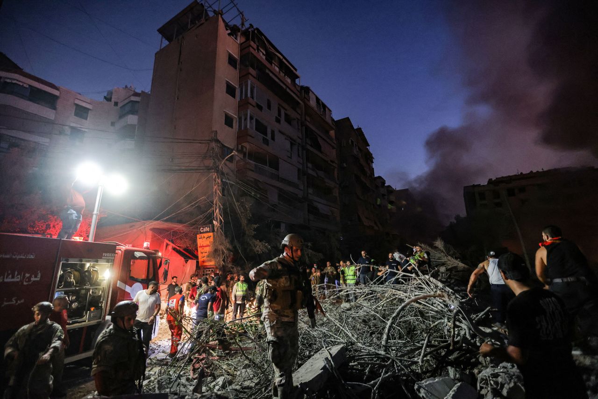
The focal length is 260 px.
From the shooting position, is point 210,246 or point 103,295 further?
point 210,246

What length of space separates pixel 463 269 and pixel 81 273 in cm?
1447

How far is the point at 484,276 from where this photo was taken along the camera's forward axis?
11.7 meters

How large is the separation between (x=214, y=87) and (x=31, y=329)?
19.9 m

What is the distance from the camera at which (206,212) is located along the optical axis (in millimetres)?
15281

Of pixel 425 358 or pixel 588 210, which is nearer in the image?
pixel 425 358

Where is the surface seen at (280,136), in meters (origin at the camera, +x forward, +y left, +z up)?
(25.59, 1.83, 6.24)

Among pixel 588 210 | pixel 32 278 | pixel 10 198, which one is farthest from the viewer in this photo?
pixel 588 210

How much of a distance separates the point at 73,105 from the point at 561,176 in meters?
56.9

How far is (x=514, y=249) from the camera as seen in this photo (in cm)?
3131

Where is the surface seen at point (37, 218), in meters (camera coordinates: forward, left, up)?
(21.36, 21.65, -1.61)

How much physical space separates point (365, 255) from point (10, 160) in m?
31.0

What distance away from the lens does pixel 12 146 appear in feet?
82.3

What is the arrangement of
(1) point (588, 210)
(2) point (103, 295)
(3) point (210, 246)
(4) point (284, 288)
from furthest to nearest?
(1) point (588, 210), (3) point (210, 246), (2) point (103, 295), (4) point (284, 288)

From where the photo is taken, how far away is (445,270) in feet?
38.1

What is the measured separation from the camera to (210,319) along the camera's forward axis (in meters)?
5.08

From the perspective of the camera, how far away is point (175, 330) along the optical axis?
6.62 metres

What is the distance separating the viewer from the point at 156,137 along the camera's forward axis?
21.9 m

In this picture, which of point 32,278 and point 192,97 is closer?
point 32,278

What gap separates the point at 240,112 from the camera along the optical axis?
2239 centimetres

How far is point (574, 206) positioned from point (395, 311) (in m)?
32.7

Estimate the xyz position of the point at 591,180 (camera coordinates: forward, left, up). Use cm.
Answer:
(2375, -2692, 174)

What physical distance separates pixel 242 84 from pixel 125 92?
25.4 m
